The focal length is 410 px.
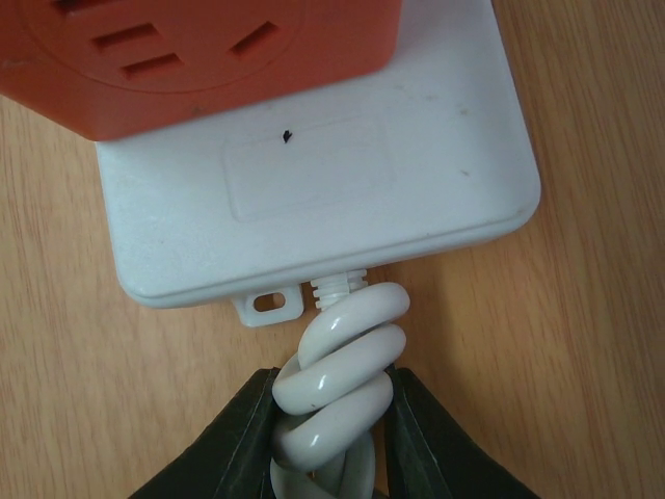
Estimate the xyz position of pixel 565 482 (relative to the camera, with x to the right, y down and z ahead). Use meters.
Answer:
(0.055, 0.055, 0.094)

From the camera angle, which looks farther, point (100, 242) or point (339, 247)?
point (100, 242)

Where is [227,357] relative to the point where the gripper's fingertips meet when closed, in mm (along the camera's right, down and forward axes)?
(-26, -7, 6)

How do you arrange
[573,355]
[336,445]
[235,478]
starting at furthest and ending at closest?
[573,355] > [336,445] > [235,478]

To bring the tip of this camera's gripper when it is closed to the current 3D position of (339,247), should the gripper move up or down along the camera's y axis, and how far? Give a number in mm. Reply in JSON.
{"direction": "up", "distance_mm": 34}

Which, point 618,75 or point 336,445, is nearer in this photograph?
point 336,445

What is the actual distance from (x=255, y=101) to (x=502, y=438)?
0.304 ft

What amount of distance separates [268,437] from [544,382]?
0.226 ft

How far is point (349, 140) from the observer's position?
2.98 inches

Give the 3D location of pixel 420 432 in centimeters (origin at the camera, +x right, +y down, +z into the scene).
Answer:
(1.4, 2.8, 6.1)

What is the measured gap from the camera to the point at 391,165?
2.96 inches

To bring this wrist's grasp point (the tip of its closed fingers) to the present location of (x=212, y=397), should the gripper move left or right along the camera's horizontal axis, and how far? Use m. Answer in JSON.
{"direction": "left", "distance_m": 0.030}

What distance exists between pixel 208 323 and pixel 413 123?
0.221 feet

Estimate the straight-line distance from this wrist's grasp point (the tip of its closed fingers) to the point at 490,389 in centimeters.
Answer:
3.8

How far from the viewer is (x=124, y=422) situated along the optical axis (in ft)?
0.334

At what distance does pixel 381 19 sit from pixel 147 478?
113mm

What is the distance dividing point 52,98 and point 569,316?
0.113m

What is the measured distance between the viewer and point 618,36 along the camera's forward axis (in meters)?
0.099

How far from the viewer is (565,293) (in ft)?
0.316

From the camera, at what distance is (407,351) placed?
0.322 feet

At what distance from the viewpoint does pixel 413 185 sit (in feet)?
0.246

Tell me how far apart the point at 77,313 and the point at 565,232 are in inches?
4.86

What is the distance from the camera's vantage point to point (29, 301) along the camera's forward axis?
10.5 cm

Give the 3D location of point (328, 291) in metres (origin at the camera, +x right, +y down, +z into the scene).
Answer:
(0.000, 0.009, 0.086)

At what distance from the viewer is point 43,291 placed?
105 millimetres

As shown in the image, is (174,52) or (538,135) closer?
(174,52)

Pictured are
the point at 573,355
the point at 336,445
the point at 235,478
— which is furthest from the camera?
the point at 573,355
